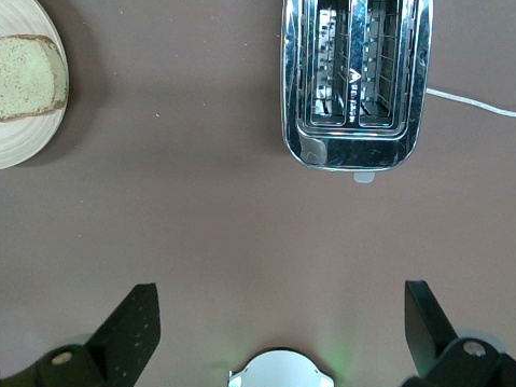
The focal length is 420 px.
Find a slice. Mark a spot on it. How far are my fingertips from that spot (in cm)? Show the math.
Where the fingertips would meet: at (282, 289), depth ≈ 16.4 cm
Slice: at (18, 70), depth ≈ 56.8 cm
Ahead = object depth − fingertip depth = 56.8 − 16.4 = 40.4 cm
Right of the fingertips ≈ -38.9 cm
Down from the fingertips ≈ -15.2 cm
Straight-line distance = √(ahead² + right² + down²) = √(40.4² + (-38.9)² + (-15.2)²) = 58.1 cm
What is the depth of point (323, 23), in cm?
53.7
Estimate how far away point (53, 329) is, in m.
0.72
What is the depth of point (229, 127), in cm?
63.6
